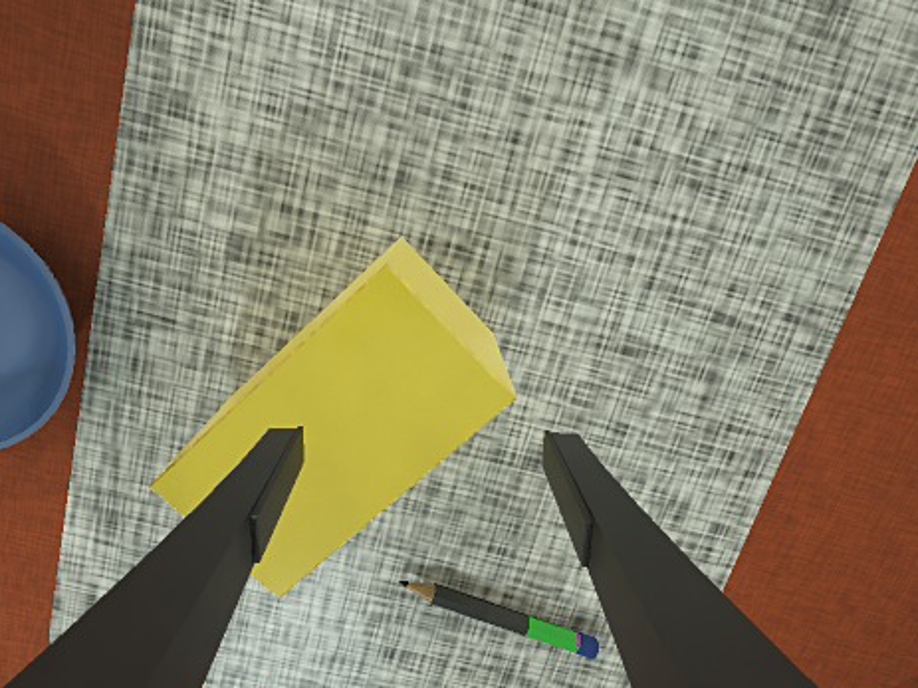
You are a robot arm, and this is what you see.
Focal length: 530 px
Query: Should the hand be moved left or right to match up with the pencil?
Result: right
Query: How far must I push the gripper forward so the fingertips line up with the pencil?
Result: about 4 inches
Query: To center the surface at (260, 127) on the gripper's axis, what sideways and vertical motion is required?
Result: left by 3 inches, then up by 3 inches
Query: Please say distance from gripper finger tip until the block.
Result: about 2 inches
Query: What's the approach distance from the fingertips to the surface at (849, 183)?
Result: about 5 inches
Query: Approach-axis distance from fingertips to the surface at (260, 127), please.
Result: about 5 inches
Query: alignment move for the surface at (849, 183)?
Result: right by 7 inches, then up by 2 inches
